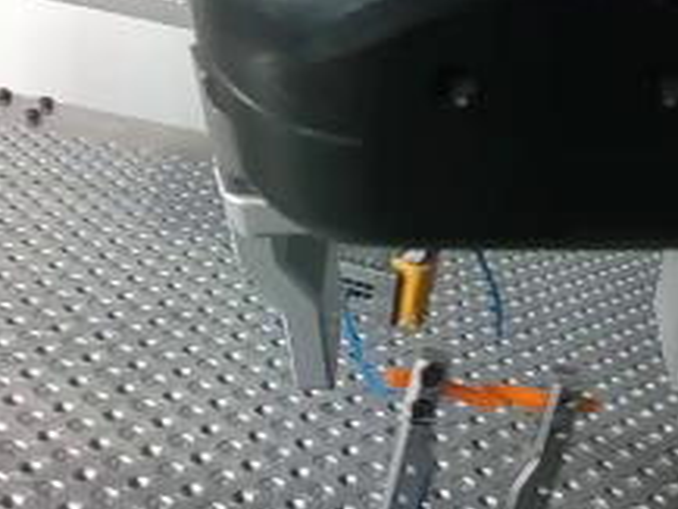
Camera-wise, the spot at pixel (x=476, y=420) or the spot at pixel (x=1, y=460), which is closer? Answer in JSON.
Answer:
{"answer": "spot at pixel (x=1, y=460)"}
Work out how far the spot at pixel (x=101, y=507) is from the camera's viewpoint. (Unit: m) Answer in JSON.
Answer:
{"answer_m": 0.357}
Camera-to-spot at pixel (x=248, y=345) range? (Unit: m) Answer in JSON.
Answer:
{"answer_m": 0.476}
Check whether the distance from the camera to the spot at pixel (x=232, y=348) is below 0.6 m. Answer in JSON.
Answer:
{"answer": true}
